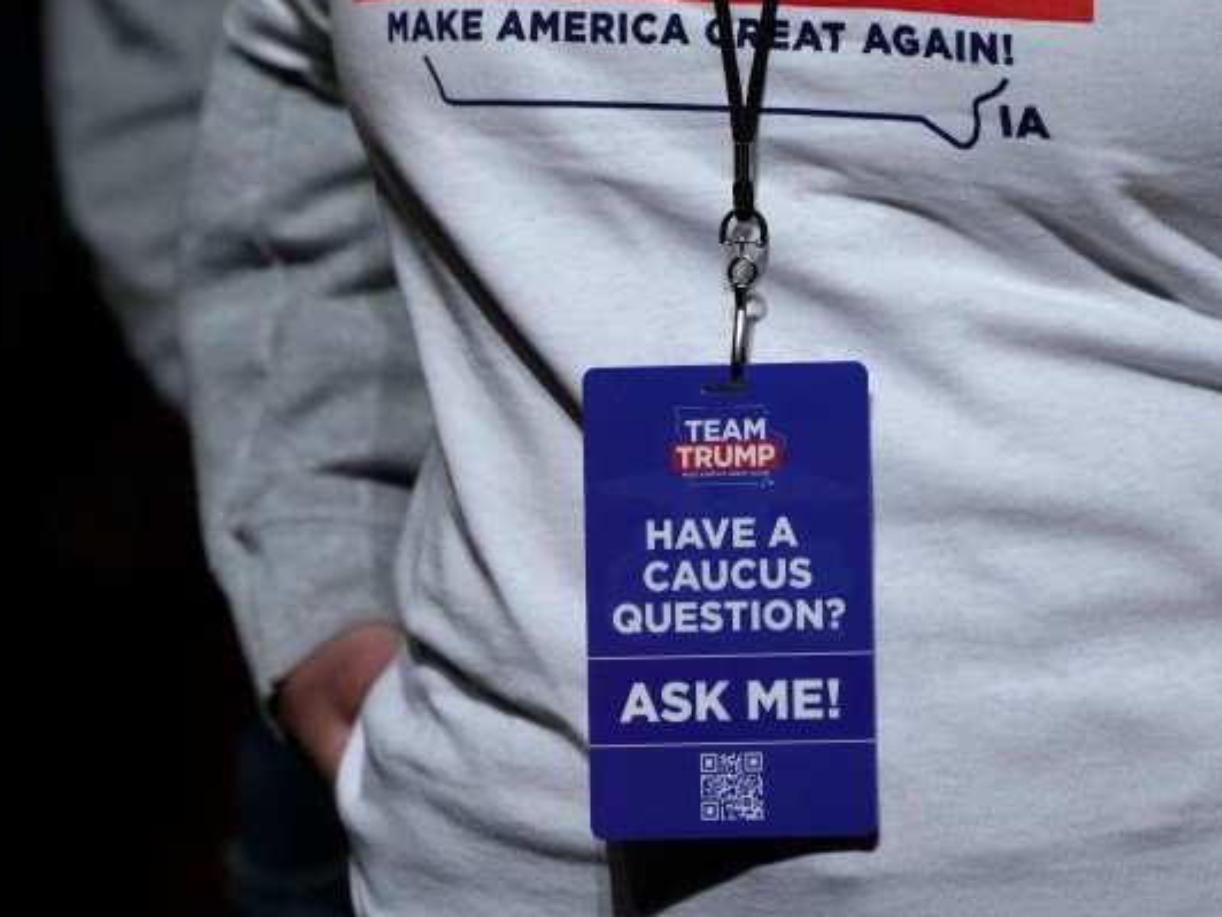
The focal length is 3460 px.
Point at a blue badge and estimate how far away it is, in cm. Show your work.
Location: (729, 600)
Opposite edges: (724, 366), (733, 835)
Size in pixels = √((733 - 724)² + (835 - 366)²) = 469 px
Actual size ≈ 13.6 cm
Depth = focal length × actual size / size in pixels = 3460 × 13.6 / 469 = 100.3 cm
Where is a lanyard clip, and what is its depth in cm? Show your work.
Location: (743, 279)
Opposite edges: (738, 382), (745, 214)
Size in pixels = √((745 - 738)² + (382 - 214)²) = 168 px
Actual size ≈ 4.9 cm
Depth = focal length × actual size / size in pixels = 3460 × 4.9 / 168 = 100.9 cm
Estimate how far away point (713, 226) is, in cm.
101.1
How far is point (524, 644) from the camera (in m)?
1.028
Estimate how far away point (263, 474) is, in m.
1.248
